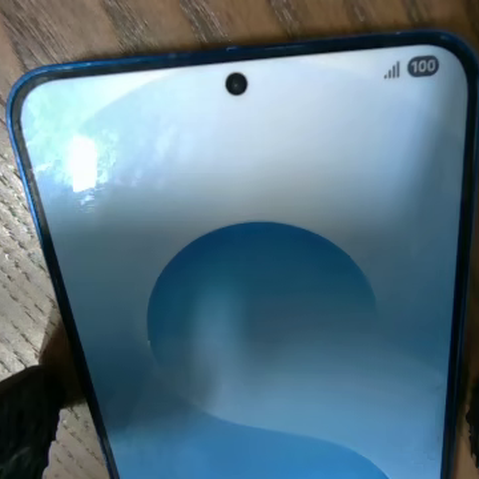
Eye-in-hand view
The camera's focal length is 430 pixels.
Question: What horizontal-and-vertical displacement aligns the gripper with the phone at 248,174?
(1) 3 millimeters to the left, then 49 millimeters down
(2) 3 millimeters to the left, then 49 millimeters up
Answer: (2) 3 millimeters to the left, then 49 millimeters up

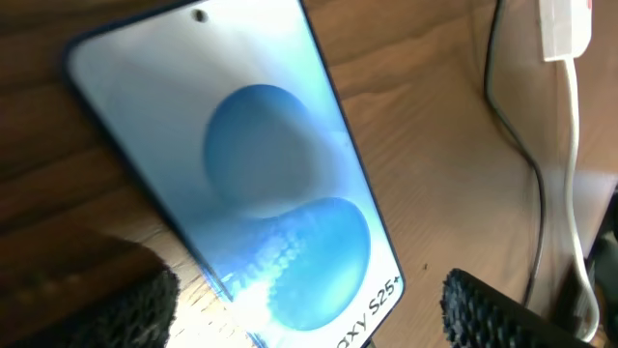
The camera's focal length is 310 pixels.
Question: What horizontal-and-vertical displacement aligns the gripper with the phone at 198,78?
(1) 32 millimeters to the right, then 57 millimeters down
(2) 32 millimeters to the right, then 57 millimeters up
(3) 32 millimeters to the left, then 57 millimeters down
(4) 32 millimeters to the left, then 57 millimeters up
Answer: (4) 32 millimeters to the left, then 57 millimeters up

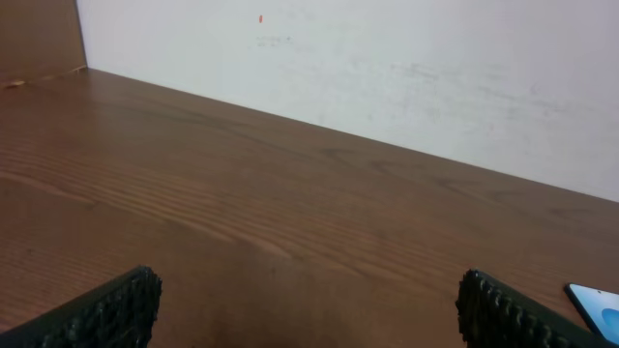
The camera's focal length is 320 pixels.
Question: What horizontal-and-vertical displacement aligns the gripper with the phone at 596,303?
(1) 310 millimeters to the right, then 203 millimeters down
(2) 310 millimeters to the left, then 203 millimeters down
(3) 310 millimeters to the right, then 203 millimeters up
(4) 310 millimeters to the left, then 203 millimeters up
Answer: (1) 310 millimeters to the right, then 203 millimeters down

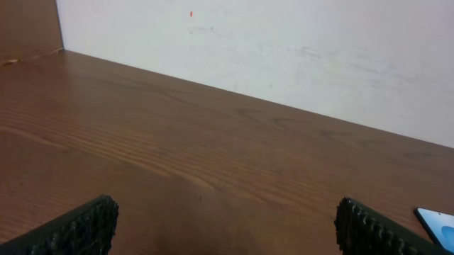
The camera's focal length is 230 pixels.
Question: What horizontal-and-vertical displacement aligns the gripper with the phone at 437,222?
(1) 311 millimeters to the right, then 204 millimeters down
(2) 311 millimeters to the right, then 204 millimeters up
(3) 311 millimeters to the left, then 204 millimeters down
(4) 311 millimeters to the left, then 204 millimeters up
Answer: (1) 311 millimeters to the right, then 204 millimeters down

